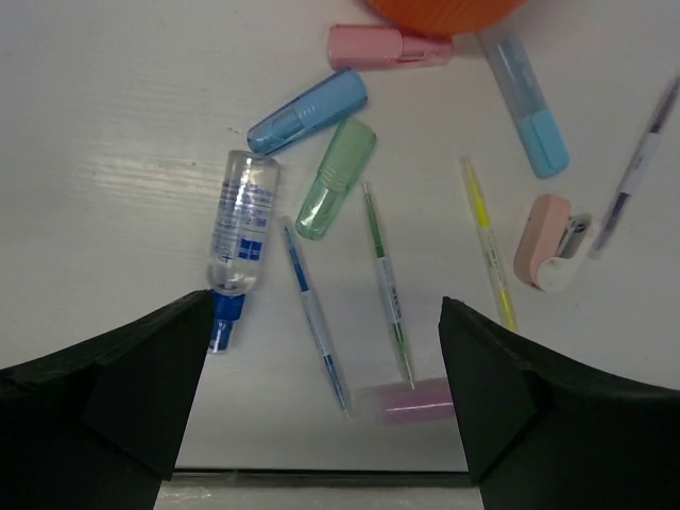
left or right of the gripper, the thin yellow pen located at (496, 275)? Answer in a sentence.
To grasp the thin yellow pen located at (496, 275), the jaws have to slide right.
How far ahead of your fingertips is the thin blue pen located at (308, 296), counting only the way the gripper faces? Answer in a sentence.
The axial distance from the jaws to the thin blue pen located at (308, 296) is 82 mm.
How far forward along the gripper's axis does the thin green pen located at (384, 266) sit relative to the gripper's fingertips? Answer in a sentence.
The approach-axis offset between the TCP and the thin green pen located at (384, 266) is 103 mm.
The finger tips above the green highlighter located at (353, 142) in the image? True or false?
False.
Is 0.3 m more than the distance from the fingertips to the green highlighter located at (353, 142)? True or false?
true
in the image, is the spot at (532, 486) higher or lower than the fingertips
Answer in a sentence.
The spot at (532, 486) is lower in the image.
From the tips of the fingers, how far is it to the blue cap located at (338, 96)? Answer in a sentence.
The blue cap located at (338, 96) lies roughly 171 mm from the fingertips.
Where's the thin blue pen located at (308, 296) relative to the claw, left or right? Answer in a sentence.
To center on the thin blue pen located at (308, 296), the arm must translate left.
